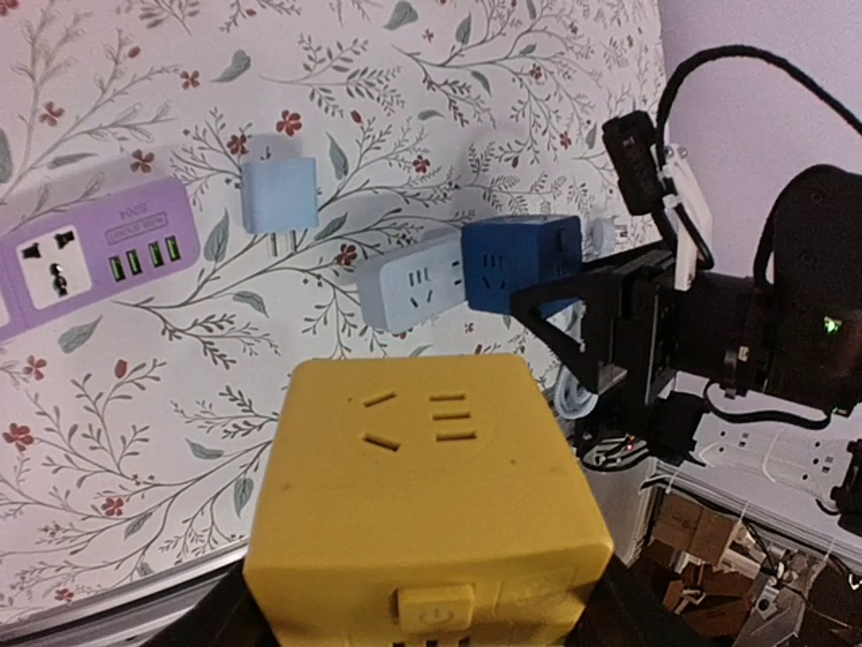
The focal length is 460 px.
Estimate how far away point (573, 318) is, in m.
0.466
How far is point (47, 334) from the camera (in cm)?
19.7
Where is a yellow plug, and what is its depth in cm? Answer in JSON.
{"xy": [428, 515], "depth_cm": 6.8}
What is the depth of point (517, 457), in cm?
7.9
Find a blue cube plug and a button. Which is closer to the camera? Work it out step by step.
Blue cube plug: pixel (513, 252), depth ≈ 27.5 cm
Button: pixel (428, 609), depth ≈ 6.2 cm
Depths: 6.2 < 27.5
Closer to the camera: button
